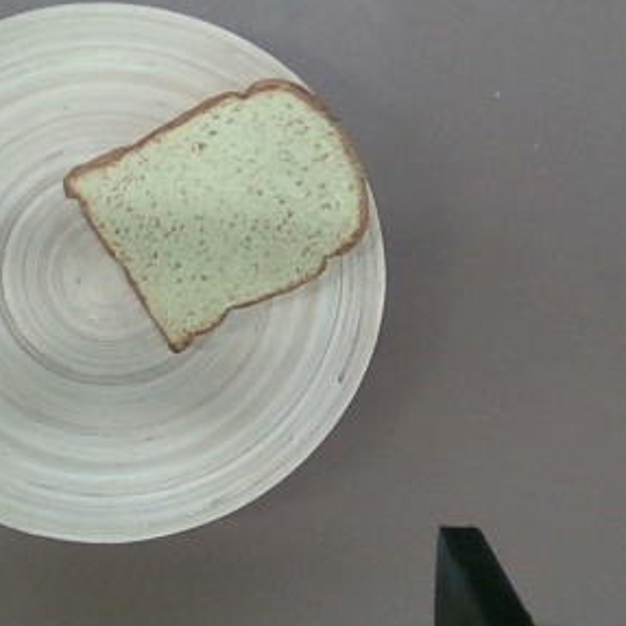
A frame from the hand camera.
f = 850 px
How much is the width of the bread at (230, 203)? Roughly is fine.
about 14cm
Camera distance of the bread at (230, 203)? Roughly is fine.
about 45cm
